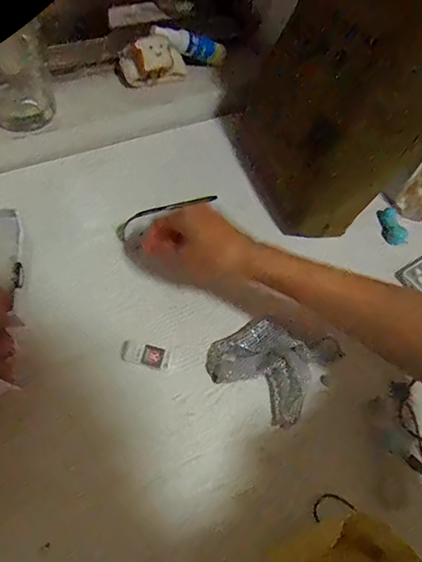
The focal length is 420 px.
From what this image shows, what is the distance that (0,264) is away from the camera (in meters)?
0.371

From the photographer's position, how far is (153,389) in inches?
16.09

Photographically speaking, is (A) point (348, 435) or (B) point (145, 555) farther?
(A) point (348, 435)

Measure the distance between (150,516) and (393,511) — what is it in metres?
0.215

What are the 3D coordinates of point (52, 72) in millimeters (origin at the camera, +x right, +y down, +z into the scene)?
(-201, -264, 530)

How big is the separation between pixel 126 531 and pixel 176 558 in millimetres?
46

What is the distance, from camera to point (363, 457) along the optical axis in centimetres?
39.7

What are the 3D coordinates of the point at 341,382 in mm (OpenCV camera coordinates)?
(133, 104, 425)

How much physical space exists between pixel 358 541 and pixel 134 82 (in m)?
0.607

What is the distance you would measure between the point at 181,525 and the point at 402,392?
24.5 centimetres

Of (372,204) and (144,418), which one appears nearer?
(144,418)

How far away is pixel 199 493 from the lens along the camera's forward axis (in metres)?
0.368

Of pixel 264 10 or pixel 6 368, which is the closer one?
pixel 6 368

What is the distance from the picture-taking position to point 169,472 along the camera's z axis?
1.236 ft

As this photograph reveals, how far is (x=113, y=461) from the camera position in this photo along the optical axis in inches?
14.71

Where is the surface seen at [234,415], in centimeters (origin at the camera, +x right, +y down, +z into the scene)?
(2.2, 12.9, 40.0)

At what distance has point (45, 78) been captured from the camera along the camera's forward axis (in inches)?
20.54

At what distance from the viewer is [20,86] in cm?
51.7

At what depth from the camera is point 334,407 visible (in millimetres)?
417

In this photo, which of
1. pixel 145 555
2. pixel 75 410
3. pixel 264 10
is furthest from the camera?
pixel 264 10

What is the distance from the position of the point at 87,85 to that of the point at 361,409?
20.63 inches

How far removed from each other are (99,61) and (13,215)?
0.310 m

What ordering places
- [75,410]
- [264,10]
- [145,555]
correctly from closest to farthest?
[145,555] → [75,410] → [264,10]
